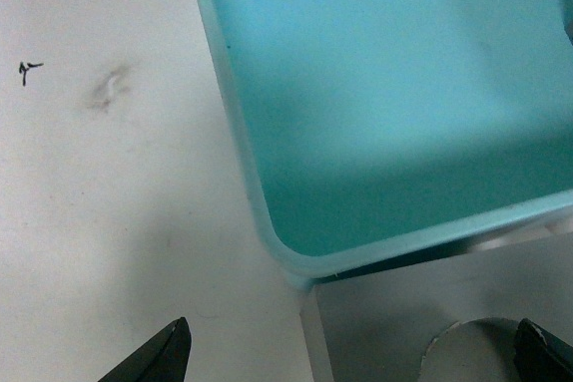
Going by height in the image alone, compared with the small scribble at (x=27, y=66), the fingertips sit lower.
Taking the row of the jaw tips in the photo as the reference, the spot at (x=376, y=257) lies above it.
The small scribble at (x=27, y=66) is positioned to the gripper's left.
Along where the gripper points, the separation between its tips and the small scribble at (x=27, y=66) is 158 millimeters.
